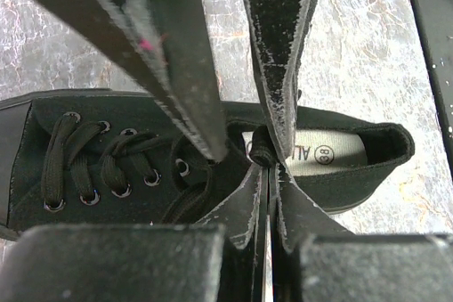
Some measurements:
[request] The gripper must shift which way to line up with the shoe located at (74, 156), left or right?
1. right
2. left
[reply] 2
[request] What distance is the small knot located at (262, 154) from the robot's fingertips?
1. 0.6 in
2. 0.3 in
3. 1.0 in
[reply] 3
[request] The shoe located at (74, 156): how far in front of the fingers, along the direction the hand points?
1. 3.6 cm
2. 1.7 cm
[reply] 2
